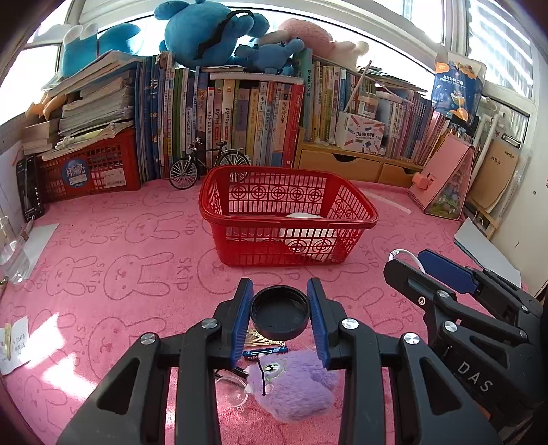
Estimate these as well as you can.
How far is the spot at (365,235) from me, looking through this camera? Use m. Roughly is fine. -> The depth is 0.35 meters.
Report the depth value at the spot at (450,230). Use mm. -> 427 millimeters or so.
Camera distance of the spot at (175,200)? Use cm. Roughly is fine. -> I'd say 36 centimeters.
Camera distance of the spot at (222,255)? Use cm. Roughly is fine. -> About 25 centimeters.
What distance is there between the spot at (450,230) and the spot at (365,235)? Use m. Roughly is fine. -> ~0.32 meters
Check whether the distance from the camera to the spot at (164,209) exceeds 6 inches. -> yes
